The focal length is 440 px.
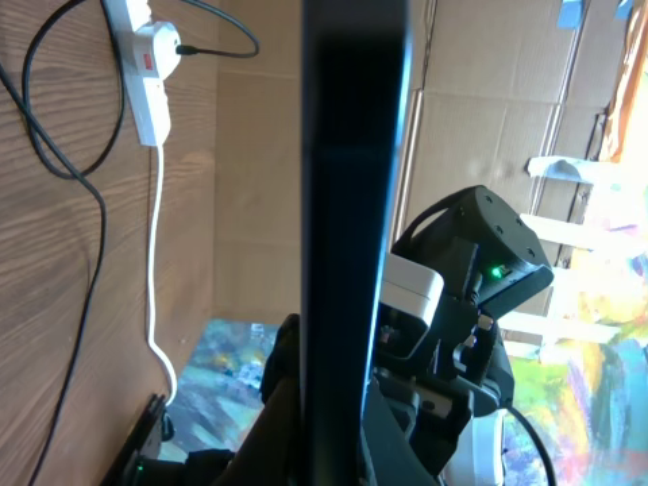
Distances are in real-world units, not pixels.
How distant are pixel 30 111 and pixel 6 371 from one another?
20.8 centimetres

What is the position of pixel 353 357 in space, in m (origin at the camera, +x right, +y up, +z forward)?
(0.004, -0.017, 0.065)

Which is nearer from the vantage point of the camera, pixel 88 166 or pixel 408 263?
pixel 408 263

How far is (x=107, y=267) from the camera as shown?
0.501 meters

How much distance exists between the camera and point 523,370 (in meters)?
1.179

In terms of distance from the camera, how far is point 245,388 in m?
1.199

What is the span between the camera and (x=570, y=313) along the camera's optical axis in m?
1.122

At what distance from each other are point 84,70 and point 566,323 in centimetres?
117.3

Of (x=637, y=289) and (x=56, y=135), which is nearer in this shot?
(x=56, y=135)

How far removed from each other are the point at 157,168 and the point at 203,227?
313 millimetres

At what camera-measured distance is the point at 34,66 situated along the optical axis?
340mm

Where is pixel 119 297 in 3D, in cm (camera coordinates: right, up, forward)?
(-25.8, -6.9, 54.3)

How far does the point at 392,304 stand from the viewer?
166mm

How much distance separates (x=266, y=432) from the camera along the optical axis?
68 mm

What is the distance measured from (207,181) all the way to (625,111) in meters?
0.909

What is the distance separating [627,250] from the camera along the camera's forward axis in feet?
3.492

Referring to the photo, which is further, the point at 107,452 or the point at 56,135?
the point at 107,452
